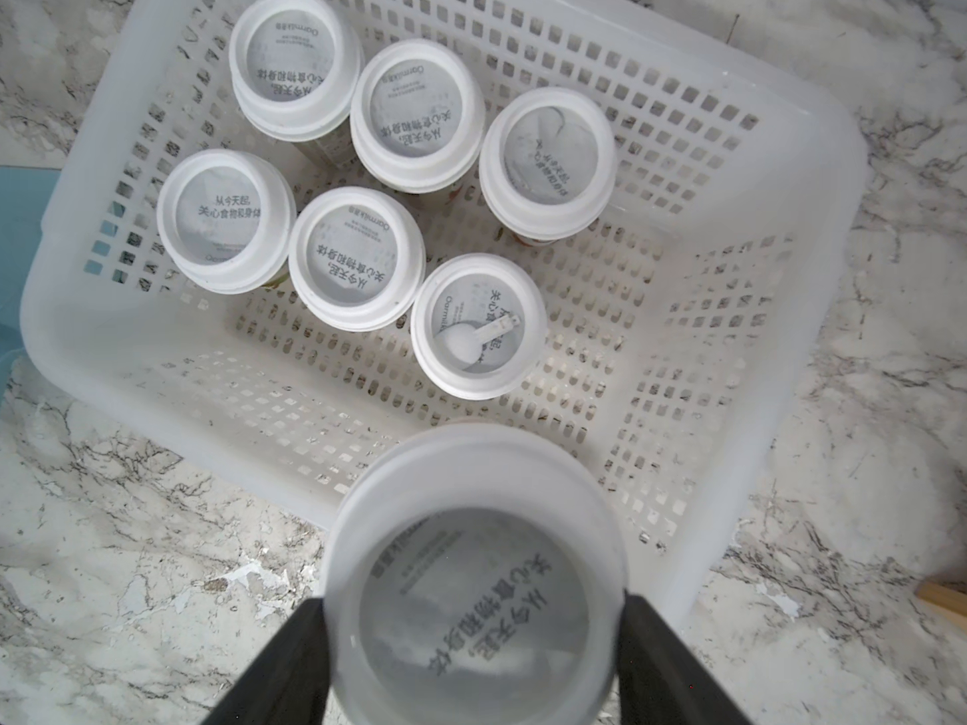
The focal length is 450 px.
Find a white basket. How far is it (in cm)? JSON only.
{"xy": [690, 290], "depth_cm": 27.8}
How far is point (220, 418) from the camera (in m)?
0.227
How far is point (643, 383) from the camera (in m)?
0.291
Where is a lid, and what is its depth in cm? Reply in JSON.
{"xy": [419, 100], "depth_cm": 22.7}
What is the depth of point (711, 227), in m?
0.278
